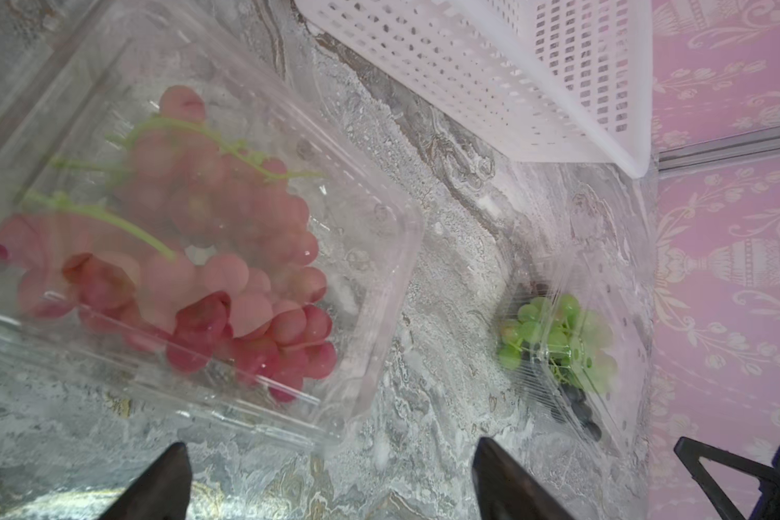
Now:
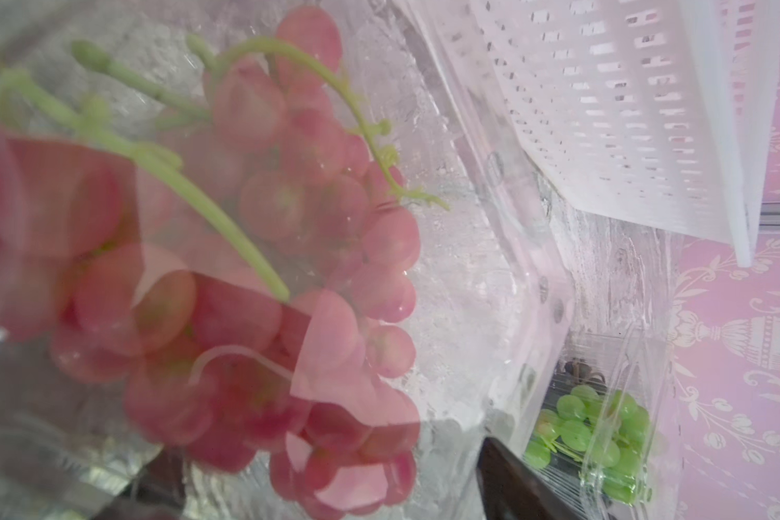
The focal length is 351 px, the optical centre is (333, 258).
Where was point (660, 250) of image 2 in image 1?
[629, 194]
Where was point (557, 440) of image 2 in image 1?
[523, 342]
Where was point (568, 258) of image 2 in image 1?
[520, 203]
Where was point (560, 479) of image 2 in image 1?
[526, 369]
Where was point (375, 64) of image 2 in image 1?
[325, 77]
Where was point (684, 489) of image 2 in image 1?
[694, 412]
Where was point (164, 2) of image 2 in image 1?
[192, 65]
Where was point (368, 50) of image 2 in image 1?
[319, 69]
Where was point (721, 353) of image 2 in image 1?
[710, 281]
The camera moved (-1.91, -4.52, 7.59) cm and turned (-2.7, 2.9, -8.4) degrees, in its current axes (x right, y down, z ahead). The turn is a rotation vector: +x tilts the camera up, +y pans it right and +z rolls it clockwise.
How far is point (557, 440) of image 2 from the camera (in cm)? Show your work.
Same point in image 1: (523, 342)
Lens distortion: small, but non-square pixels can throw off triangulation
Estimated depth: about 25.1 cm
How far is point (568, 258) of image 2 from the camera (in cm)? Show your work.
Same point in image 1: (520, 203)
Lens distortion: small
Corrected for the turn = (520, 203) rotated by (2.7, -2.9, 8.4) degrees = (506, 214)
Disparity in x = 506 - 568 = -62 px
Pixels from centre = 506 - 333 = 173 px
Depth = (focal length * move right - pixels from centre * move ahead) / disparity = (351 * (-1.91) - 173 * 7.59) / (-62) = (-670.41 - 1313.07) / (-62) = -1983.48 / (-62) = 32.0 cm
